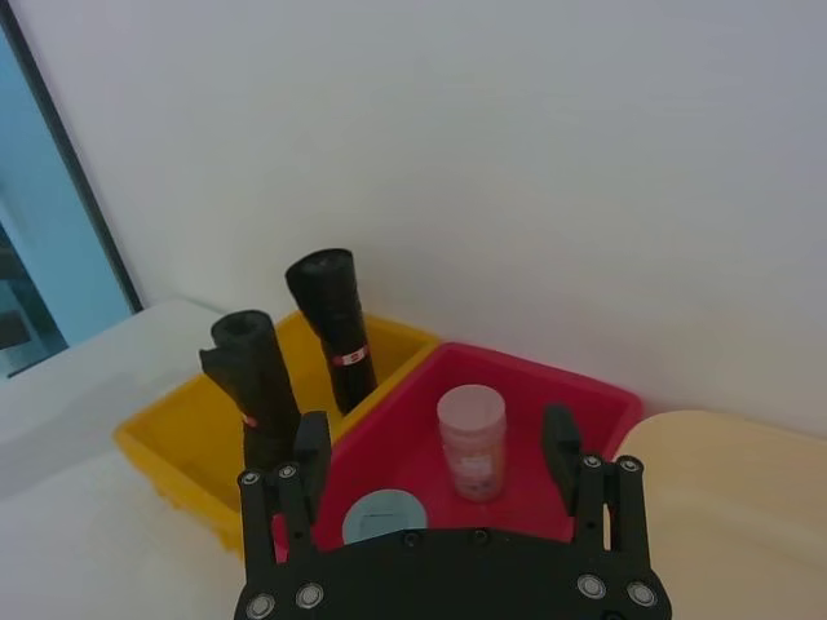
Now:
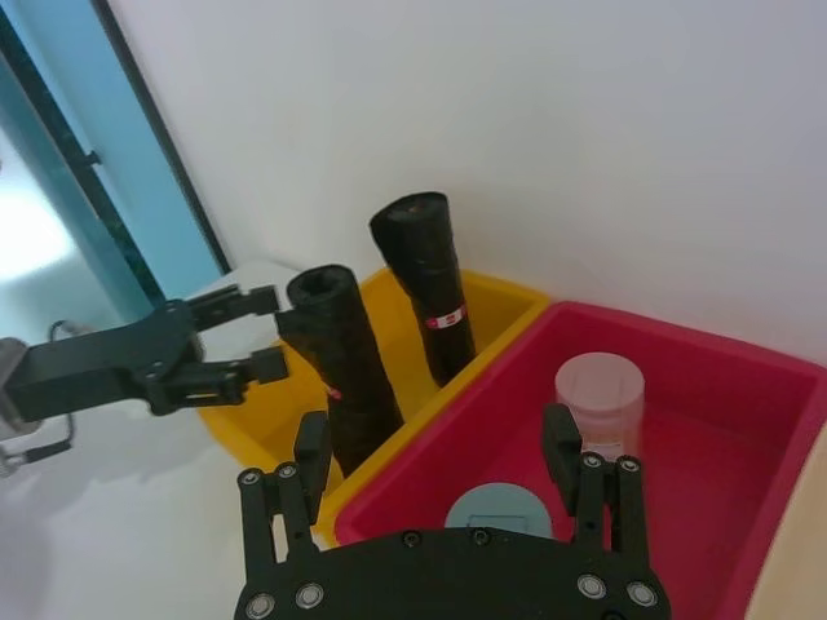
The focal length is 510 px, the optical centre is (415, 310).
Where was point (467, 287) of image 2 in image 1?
[369, 329]
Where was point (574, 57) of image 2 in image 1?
[451, 153]
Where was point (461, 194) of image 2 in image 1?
[365, 250]
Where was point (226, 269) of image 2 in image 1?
[138, 307]
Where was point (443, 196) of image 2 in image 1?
[349, 253]
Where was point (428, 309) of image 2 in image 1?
[335, 348]
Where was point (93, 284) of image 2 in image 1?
out of view
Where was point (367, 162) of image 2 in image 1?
[283, 216]
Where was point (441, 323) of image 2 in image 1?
[346, 360]
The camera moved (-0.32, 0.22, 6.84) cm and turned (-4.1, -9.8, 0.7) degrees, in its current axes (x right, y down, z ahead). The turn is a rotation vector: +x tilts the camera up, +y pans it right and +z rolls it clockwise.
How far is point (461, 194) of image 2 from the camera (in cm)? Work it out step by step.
Same point in image 1: (365, 250)
Lens distortion: small
With the camera's turn undone = (365, 250) rotated by (4.1, 9.8, -0.7) degrees = (451, 213)
Shift in y = 213 - 194 = 19 px
Pixels from centre = 213 - 310 = -97 px
Depth = (focal length × move down - pixels from centre × move ahead) / shift = (510 × 0.22 - (-97) × 6.84) / 19 = (112.2 - (-663.48)) / 19 = 775.68 / 19 = 40.8 cm
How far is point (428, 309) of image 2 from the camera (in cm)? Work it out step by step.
Same point in image 1: (335, 348)
Lens distortion: small
With the camera's turn undone = (335, 348) rotated by (4.1, 9.8, -0.7) degrees = (423, 312)
Shift in x = 423 - 428 = -5 px, too small to triangulate
Estimated depth ≈ 38.1 cm
